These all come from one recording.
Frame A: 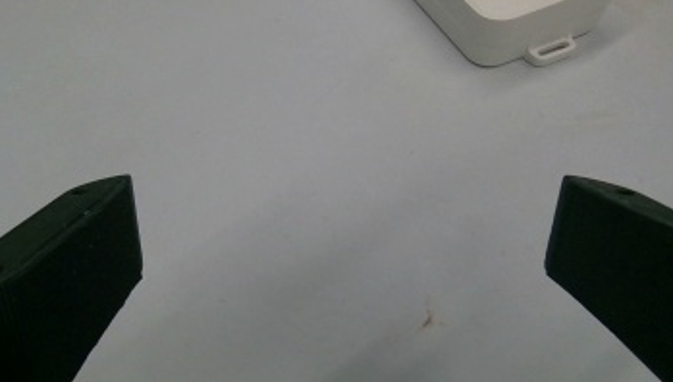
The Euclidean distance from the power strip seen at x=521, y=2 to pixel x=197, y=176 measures 169 mm.
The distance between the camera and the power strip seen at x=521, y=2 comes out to 191 mm.
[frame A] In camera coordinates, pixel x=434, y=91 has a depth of 207 mm.
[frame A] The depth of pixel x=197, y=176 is 196 mm.
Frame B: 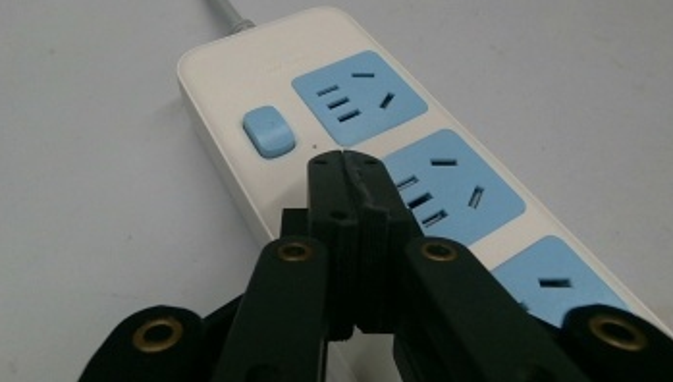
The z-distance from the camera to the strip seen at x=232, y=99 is 134 mm.
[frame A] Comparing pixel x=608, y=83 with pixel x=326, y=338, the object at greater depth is pixel x=608, y=83.
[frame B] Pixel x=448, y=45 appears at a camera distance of 197 mm.
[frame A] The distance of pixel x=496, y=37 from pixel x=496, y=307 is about 121 mm.
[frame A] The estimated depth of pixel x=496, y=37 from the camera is 195 mm.
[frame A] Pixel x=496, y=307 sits 151 mm from the camera.
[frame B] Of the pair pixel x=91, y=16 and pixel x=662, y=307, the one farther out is pixel x=91, y=16.
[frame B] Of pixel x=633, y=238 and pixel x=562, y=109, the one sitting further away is pixel x=562, y=109.
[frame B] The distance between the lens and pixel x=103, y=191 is 145 mm.
